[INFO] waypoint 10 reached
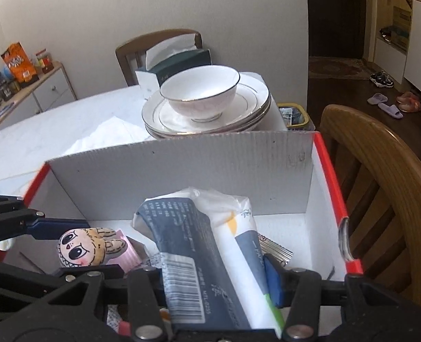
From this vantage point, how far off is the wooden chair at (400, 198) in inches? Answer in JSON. {"value_in": 10.8}
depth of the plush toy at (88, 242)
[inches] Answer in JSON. {"value_in": 6.8}
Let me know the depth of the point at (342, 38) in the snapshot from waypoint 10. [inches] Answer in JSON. {"value_in": 91.3}
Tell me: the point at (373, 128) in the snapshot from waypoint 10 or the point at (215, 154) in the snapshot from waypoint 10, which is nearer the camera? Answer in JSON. {"value": "point at (215, 154) in the snapshot from waypoint 10"}
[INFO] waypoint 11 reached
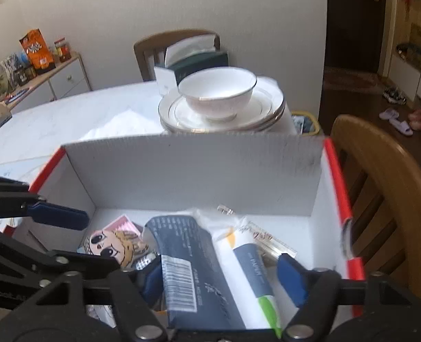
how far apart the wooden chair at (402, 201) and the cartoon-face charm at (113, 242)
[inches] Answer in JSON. {"value_in": 13.9}
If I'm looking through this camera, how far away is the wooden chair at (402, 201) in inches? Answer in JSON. {"value_in": 10.9}
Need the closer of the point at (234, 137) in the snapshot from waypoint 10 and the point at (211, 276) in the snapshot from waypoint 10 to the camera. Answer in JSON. {"value": "point at (211, 276) in the snapshot from waypoint 10"}
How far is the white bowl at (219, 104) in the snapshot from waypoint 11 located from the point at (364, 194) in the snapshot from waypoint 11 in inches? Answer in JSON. {"value_in": 11.6}
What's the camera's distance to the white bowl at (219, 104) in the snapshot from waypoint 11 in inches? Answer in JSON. {"value_in": 13.3}
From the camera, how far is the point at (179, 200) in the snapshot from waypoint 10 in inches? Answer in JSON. {"value_in": 5.2}
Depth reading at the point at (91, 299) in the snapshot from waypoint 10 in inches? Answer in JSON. {"value_in": 2.6}
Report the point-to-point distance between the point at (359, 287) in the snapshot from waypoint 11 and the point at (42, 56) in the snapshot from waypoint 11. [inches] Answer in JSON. {"value_in": 58.6}
